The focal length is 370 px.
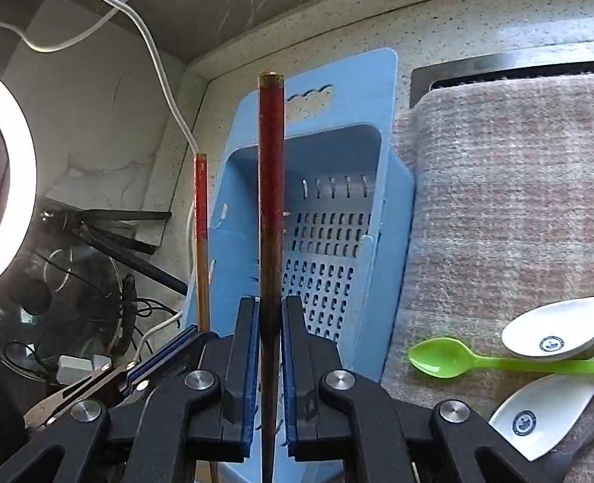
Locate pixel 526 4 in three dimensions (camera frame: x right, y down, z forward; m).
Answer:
(0.222, -0.213, 0.240)

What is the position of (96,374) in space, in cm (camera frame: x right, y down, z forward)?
(-12.1, 8.5, 19.2)

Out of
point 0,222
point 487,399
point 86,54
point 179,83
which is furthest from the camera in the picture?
point 179,83

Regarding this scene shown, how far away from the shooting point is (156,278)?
1.438ft

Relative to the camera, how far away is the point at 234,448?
0.07 metres

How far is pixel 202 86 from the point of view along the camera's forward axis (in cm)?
57.2

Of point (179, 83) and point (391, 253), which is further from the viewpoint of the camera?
point (179, 83)

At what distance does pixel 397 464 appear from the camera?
0.06 meters

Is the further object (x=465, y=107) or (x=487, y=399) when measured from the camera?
(x=465, y=107)

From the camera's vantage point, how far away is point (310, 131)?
26.5cm

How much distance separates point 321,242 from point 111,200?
1.099ft

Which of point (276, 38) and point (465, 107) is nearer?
point (465, 107)

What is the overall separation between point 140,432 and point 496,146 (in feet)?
0.80

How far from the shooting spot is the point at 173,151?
0.55 m

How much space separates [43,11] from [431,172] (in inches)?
21.55

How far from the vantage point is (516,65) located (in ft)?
0.79

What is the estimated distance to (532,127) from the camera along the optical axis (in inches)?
7.73

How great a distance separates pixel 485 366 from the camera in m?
0.18

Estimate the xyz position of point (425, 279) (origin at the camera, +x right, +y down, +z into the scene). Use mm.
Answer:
(84, 26, 231)

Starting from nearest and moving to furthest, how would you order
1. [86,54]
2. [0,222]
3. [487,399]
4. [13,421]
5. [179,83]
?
[13,421] < [487,399] < [0,222] < [86,54] < [179,83]

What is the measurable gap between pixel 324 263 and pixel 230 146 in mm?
140

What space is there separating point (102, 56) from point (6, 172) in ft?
0.83

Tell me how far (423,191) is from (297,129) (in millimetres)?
107
